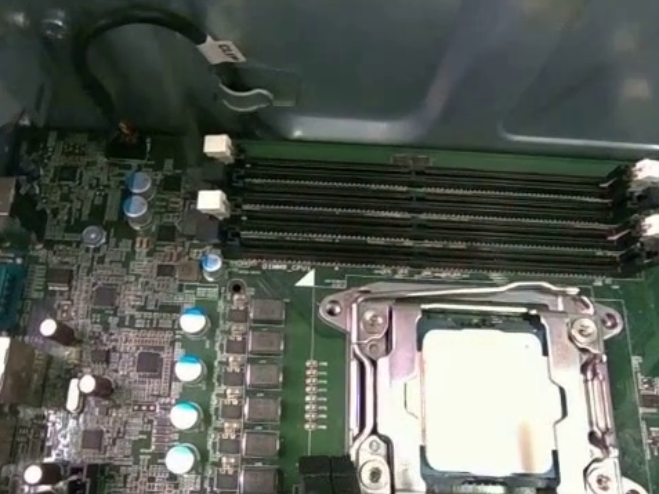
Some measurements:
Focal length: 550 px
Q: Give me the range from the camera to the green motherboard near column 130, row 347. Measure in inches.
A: Estimated at 6.7 in.
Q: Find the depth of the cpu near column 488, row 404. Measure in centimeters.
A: 16.9 cm or so.
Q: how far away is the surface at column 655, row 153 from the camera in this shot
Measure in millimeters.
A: That's 212 mm.
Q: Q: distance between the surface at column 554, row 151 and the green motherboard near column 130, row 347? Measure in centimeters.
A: Straight line: 16.6 cm.
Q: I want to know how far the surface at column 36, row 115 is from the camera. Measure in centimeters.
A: About 15.1 cm from the camera.
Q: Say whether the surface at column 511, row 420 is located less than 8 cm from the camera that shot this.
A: No.
